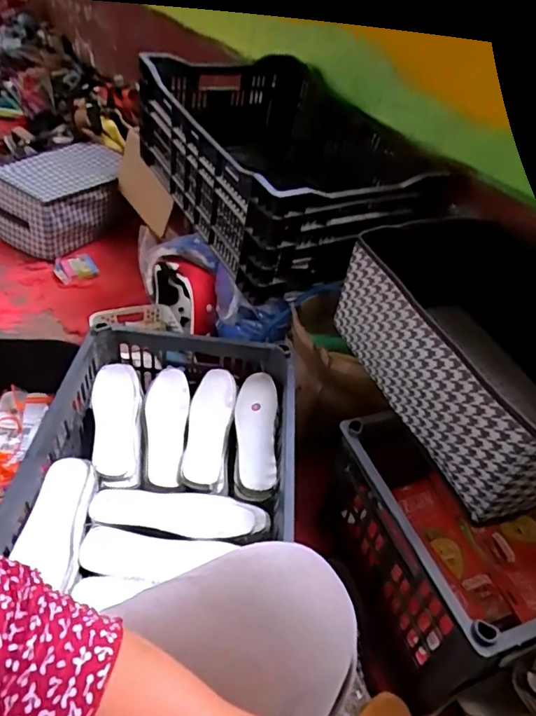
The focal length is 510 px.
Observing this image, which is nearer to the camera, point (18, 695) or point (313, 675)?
point (18, 695)

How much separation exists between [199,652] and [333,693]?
0.358 feet

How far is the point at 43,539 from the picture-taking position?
0.631 metres

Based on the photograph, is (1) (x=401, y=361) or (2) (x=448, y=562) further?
(2) (x=448, y=562)

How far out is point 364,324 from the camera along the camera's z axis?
2.638 ft

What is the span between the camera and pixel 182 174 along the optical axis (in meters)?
1.060

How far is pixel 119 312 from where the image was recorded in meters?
1.213

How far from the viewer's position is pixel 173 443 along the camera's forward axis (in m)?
0.802

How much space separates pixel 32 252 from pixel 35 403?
68.2 cm

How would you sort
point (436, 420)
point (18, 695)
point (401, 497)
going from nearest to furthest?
point (18, 695), point (436, 420), point (401, 497)

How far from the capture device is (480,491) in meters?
0.646

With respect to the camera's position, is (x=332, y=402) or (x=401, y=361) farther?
(x=332, y=402)

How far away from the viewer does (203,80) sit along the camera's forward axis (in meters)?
1.179

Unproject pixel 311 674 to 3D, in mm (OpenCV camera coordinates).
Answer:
(29, 210, 342)

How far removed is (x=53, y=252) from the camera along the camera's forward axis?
4.991 ft

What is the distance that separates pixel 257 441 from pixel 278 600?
0.461m

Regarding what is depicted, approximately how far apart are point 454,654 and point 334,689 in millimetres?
401

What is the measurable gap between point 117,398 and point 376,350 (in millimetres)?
434

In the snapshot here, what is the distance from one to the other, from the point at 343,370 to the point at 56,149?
137.8 centimetres

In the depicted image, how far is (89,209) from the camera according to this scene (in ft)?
4.816

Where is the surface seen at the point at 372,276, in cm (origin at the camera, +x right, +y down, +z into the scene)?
(15.6, -12.1, 76.6)

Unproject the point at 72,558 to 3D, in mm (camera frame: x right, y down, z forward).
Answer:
(-237, 242, 622)

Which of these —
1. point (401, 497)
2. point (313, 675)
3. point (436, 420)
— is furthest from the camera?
point (401, 497)
